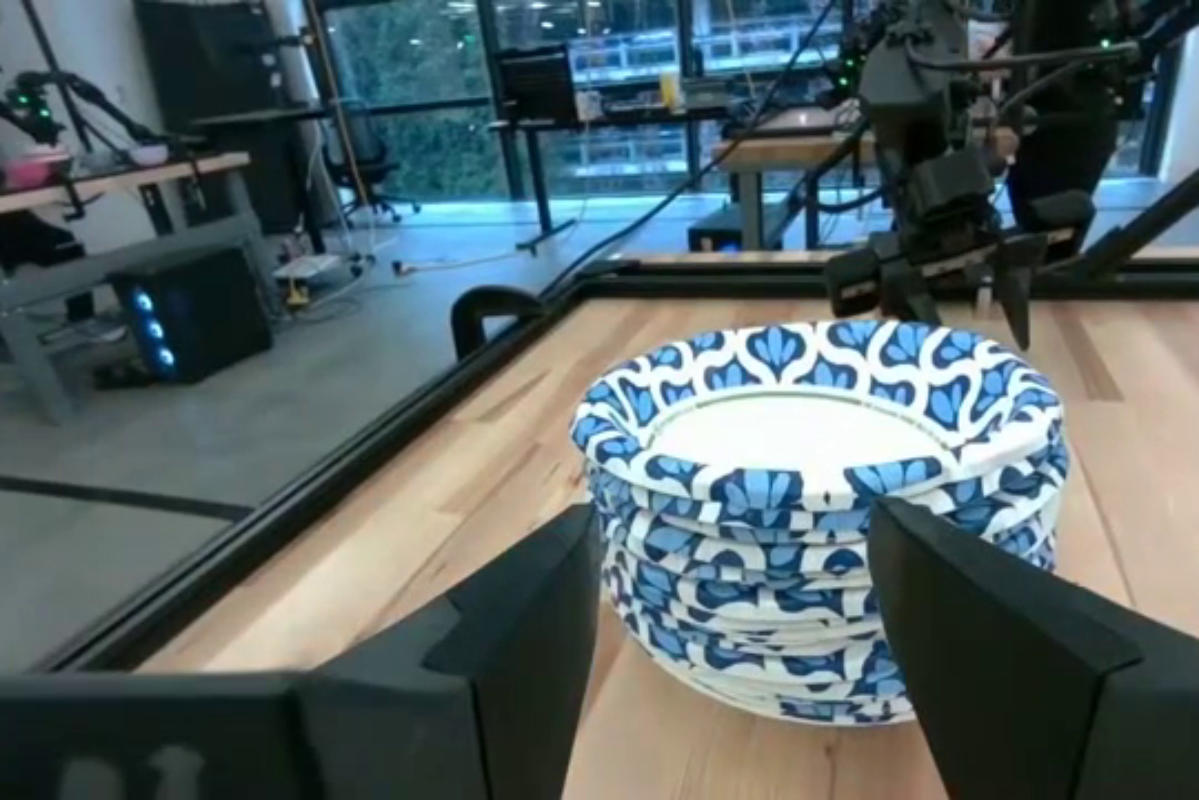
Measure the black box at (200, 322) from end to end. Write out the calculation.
Real size ~ 49.8 cm
Opposite edges: (173, 257), (219, 368)
Size in pixels = sqrt((219 - 173)**2 + (368 - 257)**2) = 120 px
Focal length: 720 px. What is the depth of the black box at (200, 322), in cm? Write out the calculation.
Distance from the camera = focal length * real size / size in pixels = 720 * 49.8 / 120 = 298.8 cm
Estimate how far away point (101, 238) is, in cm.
327.6
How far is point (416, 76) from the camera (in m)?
4.153
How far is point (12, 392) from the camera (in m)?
3.152
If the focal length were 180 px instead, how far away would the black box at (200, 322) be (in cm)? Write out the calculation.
Distance from the camera = focal length * real size / size in pixels = 180 * 49.8 / 120 = 74.7 cm
